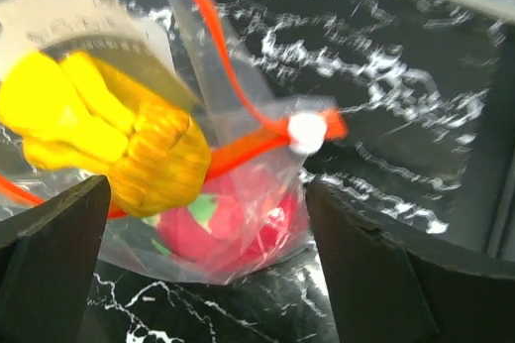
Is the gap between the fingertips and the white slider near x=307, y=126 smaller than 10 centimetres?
yes
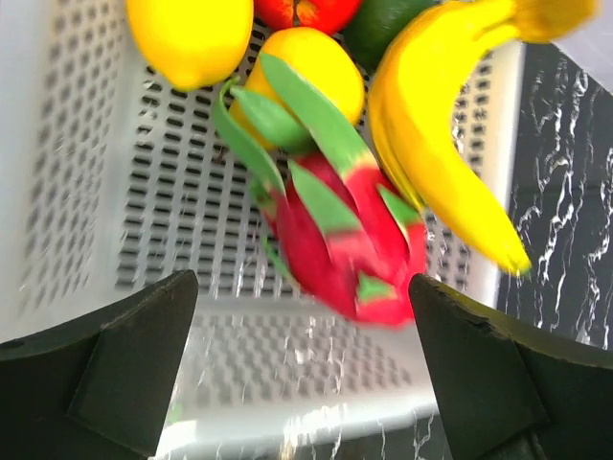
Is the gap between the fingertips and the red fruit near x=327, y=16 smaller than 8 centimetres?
no
